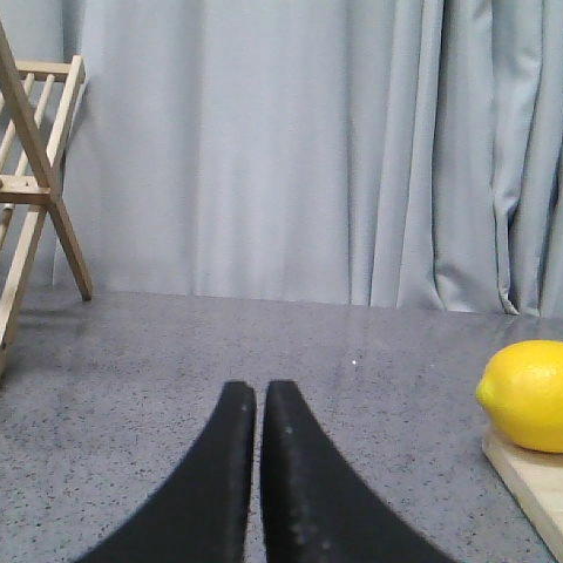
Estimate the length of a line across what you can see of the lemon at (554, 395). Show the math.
Actual size ≈ 6.3 cm
Opposite edges: (554, 341), (554, 452)
Apparent size = 452 - 341 = 111 px
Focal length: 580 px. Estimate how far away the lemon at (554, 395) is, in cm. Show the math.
Depth = focal length · actual size / apparent size = 580 · 6.3 / 111 = 32.9 cm
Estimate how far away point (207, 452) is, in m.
0.08
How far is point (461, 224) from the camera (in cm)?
69.8
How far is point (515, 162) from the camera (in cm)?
66.7
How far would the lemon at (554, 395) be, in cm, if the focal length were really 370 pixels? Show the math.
Depth = focal length · actual size / apparent size = 370 · 6.3 / 111 = 21.0 cm
